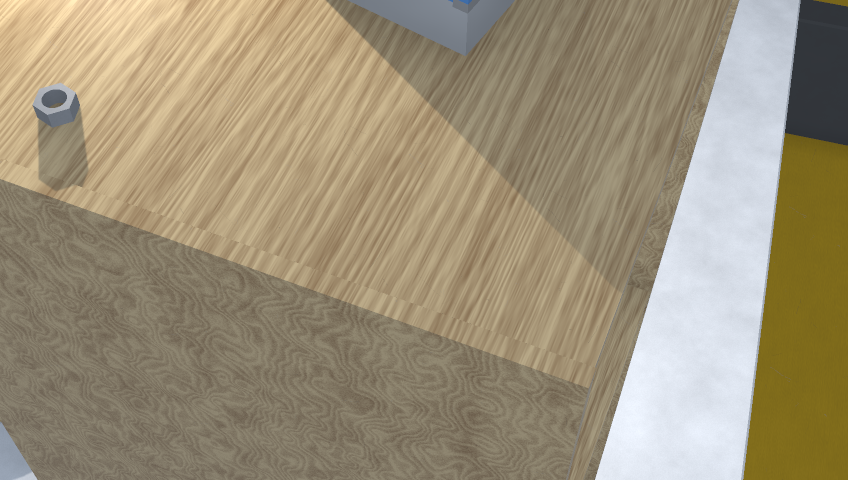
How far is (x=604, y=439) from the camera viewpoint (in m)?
0.845

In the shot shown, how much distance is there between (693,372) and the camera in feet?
3.193

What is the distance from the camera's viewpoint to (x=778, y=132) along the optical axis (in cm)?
112.7

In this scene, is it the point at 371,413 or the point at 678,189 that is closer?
the point at 371,413

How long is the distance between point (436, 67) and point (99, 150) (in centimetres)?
12.0

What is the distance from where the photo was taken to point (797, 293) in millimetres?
2079

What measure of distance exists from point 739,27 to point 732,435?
469 millimetres

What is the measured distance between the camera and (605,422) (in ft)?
2.708

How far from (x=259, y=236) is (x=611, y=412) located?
1.606ft

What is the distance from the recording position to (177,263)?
0.383 m

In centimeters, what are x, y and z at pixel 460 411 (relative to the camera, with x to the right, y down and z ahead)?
(1.2, 5.6, 38.5)

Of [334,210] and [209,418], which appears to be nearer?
[334,210]

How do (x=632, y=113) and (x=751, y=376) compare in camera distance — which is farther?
(x=751, y=376)

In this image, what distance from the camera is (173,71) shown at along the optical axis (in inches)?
16.33

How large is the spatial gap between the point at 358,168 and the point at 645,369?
0.634 meters

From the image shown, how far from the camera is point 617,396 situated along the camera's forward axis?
0.792 meters

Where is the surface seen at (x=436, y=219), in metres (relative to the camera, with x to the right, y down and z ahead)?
(0.004, -0.007, 0.378)

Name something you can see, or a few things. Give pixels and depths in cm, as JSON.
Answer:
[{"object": "nut", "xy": [55, 97], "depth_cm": 40.3}]
